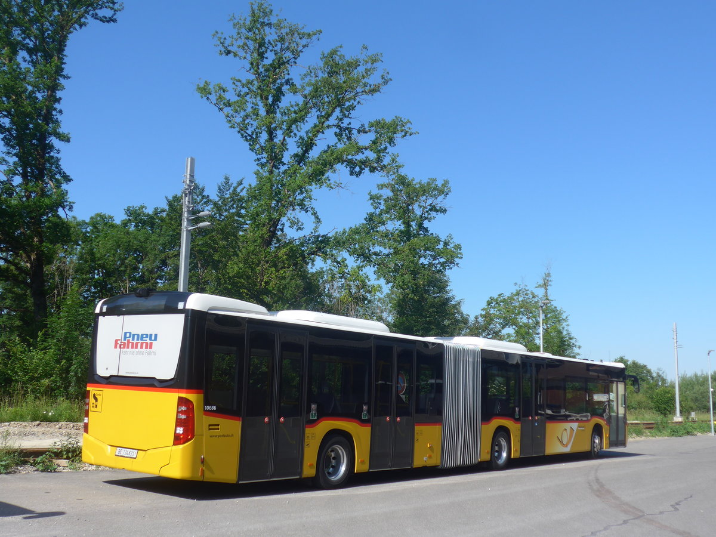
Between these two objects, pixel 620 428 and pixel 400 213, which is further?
pixel 400 213

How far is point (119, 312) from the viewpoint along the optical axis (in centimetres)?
1123

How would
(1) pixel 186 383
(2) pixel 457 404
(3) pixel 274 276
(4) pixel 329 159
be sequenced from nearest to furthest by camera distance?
1. (1) pixel 186 383
2. (2) pixel 457 404
3. (3) pixel 274 276
4. (4) pixel 329 159

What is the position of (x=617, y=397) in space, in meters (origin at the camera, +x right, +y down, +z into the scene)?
(8.77, 4.36, 23.83)

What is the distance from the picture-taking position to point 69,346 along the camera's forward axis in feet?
74.2

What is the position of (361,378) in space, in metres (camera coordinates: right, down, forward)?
(0.07, 2.06, 13.22)

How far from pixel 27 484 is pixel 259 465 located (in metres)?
3.50

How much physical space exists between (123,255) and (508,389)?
35.5 metres

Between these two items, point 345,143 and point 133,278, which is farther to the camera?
point 133,278

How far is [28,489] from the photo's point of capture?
10258mm

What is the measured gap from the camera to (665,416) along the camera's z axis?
186ft

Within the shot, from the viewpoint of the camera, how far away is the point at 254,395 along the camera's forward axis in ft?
35.9

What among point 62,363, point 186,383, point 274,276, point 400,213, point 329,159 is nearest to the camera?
point 186,383

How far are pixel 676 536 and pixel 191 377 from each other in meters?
6.88

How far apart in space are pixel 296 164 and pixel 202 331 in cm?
2606

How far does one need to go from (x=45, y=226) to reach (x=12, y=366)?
11.4 m

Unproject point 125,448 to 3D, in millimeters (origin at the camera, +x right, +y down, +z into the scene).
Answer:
(-3450, 2680, 10484)

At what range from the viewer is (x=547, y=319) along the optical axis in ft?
173

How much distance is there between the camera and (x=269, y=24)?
36.2m

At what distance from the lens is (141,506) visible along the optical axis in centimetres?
935

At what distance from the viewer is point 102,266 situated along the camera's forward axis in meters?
44.3

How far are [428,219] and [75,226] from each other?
2257 cm

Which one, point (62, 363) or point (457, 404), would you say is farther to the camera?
point (62, 363)
